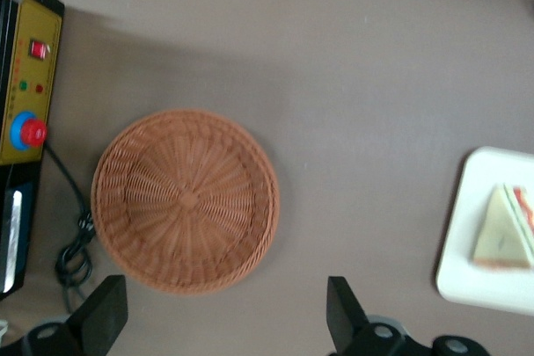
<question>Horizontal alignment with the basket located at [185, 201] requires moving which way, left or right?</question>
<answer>Left.</answer>
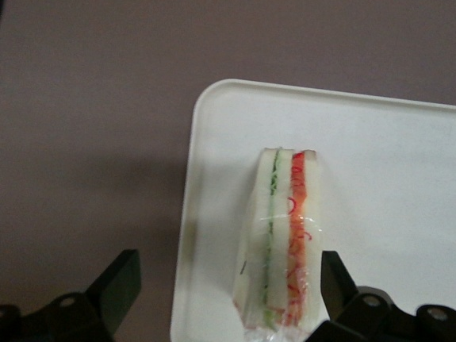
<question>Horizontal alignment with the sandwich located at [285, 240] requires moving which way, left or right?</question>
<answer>Right.</answer>
